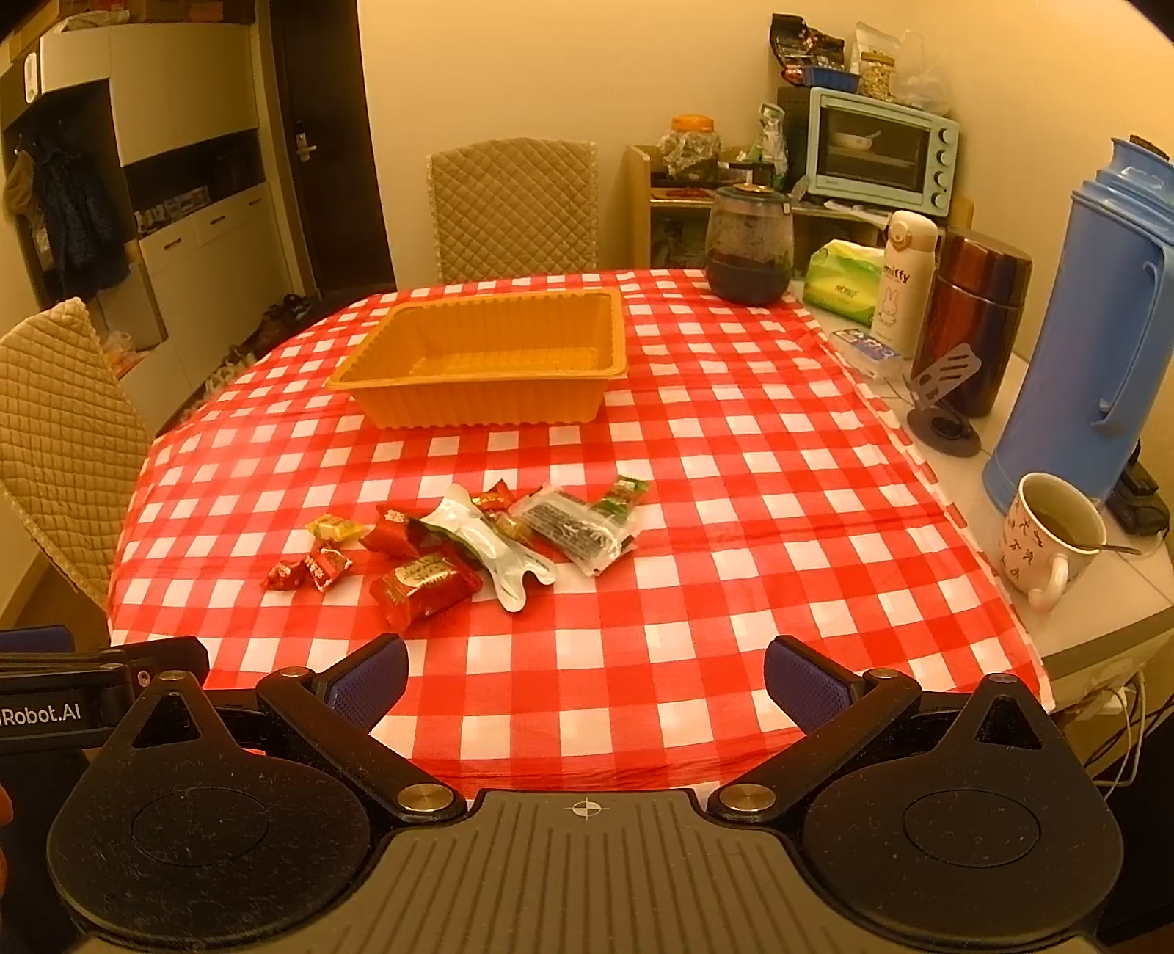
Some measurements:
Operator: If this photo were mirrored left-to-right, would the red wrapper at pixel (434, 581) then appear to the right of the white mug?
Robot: Yes.
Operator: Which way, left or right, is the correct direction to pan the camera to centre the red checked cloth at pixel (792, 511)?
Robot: Right.
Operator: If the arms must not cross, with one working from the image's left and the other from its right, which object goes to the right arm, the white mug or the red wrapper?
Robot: The white mug.
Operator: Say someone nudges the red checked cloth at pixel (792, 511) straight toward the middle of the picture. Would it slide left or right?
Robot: Left.
